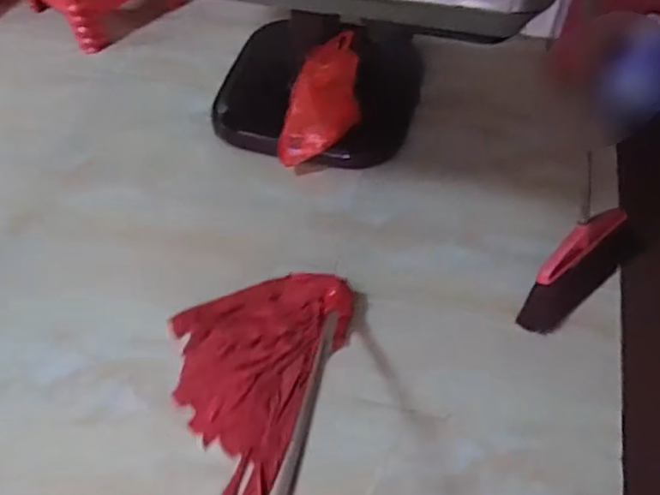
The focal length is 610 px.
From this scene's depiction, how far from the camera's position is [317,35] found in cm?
149.9

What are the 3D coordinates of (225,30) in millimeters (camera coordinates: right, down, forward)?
(-299, -623, 1753)

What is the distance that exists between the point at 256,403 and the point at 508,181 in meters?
0.90

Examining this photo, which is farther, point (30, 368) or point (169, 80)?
point (169, 80)

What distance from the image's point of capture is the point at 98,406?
1.19 metres

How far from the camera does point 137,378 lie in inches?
48.26

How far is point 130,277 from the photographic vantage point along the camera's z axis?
4.413 feet

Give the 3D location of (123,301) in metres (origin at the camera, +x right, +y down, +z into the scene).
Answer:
(-0.445, 0.117, 1.314)

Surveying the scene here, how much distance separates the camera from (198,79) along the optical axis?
5.601ft

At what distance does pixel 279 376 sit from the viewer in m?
1.18

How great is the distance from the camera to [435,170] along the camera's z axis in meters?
1.62

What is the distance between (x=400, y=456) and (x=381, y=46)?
37.07 inches

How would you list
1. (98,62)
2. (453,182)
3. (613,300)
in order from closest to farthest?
1. (613,300)
2. (453,182)
3. (98,62)

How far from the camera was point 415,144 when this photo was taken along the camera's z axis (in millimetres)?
1610

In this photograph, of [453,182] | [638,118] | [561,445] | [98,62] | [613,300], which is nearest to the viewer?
[561,445]

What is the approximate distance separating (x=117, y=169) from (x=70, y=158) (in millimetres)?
137

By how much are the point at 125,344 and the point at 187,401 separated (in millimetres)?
190

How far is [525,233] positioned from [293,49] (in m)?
0.72

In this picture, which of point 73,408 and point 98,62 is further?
point 98,62

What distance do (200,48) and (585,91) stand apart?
1.04 m

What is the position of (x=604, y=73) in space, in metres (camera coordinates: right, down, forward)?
(0.654, -0.415, 1.455)

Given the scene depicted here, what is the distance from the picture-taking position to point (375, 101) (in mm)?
1526
